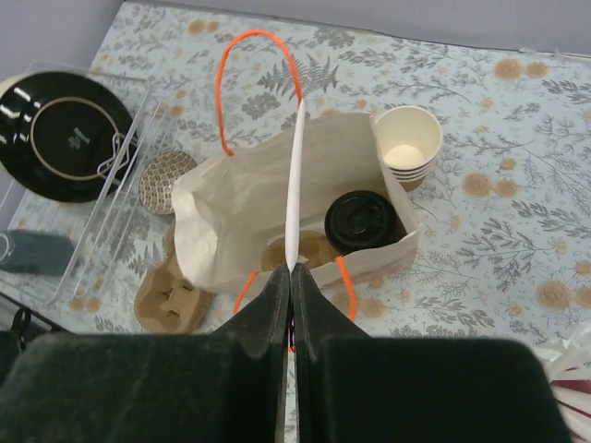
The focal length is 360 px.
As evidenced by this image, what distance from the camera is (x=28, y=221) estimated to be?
0.758 metres

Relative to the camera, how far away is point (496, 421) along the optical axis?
3.0cm

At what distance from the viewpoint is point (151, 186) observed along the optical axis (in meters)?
0.642

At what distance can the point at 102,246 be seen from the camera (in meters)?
0.690

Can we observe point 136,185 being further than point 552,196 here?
Yes

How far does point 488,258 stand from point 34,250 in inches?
28.54

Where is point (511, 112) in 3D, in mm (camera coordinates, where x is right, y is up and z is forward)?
(334, 176, 556)

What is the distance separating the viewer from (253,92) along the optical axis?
69.0cm

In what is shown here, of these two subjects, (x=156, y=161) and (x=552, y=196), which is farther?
(x=156, y=161)

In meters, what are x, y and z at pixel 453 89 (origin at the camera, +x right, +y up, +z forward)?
(0.258, 0.222, 0.589)

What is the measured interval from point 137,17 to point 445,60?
0.689 m

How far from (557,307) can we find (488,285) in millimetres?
86

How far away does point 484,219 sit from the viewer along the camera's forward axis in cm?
52.9

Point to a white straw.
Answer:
(295, 175)

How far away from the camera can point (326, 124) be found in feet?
1.108

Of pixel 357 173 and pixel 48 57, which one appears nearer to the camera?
pixel 357 173

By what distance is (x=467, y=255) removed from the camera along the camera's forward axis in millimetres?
523

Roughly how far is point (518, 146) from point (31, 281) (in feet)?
2.991
